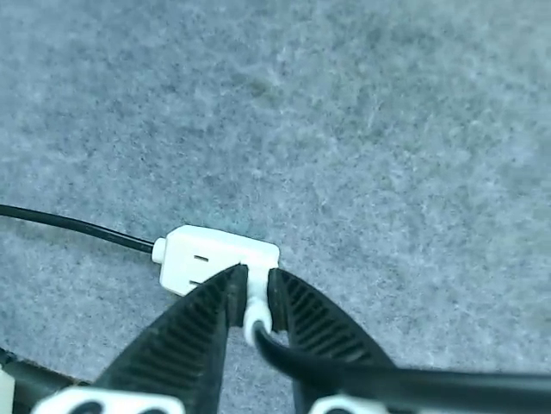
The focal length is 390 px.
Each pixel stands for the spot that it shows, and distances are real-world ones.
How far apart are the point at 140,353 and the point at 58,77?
0.159 meters

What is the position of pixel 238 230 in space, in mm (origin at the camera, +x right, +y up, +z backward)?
(-22, -11, -184)

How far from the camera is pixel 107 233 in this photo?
0.193 m

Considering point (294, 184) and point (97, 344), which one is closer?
point (294, 184)

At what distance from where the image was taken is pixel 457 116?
0.161 m

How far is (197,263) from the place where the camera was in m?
0.170

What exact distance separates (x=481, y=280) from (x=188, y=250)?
128mm

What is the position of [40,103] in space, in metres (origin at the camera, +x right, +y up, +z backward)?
(-0.120, 0.051, -0.191)

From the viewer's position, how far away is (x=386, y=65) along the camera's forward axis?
16.3 cm

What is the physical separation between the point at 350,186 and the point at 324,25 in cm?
6.9

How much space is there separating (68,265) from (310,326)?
15.5 cm

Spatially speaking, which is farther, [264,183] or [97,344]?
[97,344]

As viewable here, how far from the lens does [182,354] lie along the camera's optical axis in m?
0.089

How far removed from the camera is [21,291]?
8.19 inches

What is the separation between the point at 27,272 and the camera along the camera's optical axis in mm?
206

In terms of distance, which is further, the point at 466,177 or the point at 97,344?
the point at 97,344

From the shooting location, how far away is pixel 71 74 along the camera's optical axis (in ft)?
0.613
